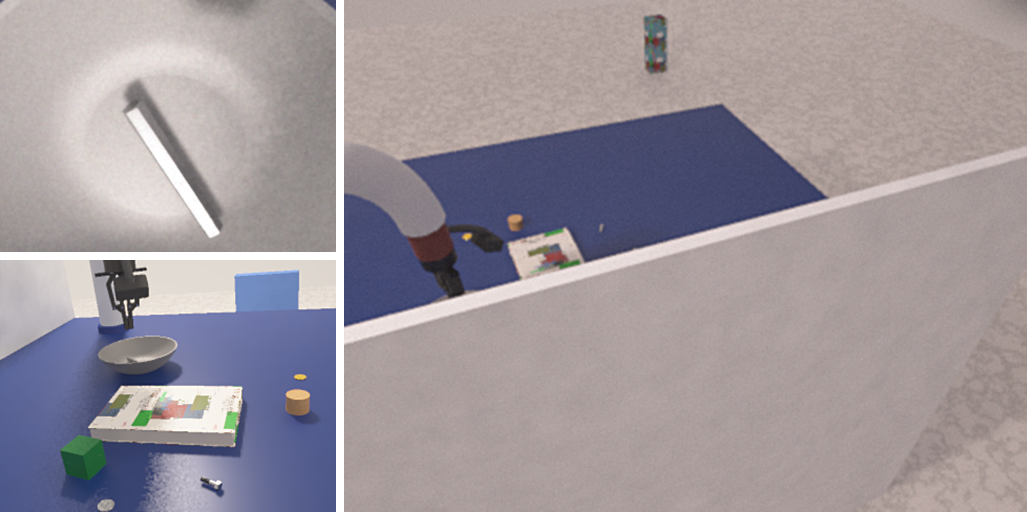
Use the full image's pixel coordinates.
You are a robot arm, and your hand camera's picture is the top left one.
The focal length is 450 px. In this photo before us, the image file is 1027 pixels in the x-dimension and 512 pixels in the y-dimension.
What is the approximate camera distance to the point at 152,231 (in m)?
0.203

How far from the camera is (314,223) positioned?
7.07 inches

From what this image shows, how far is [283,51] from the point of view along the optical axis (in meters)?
0.153

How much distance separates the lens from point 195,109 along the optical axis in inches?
6.96

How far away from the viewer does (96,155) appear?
18.5cm

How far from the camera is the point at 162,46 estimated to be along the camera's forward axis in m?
0.165
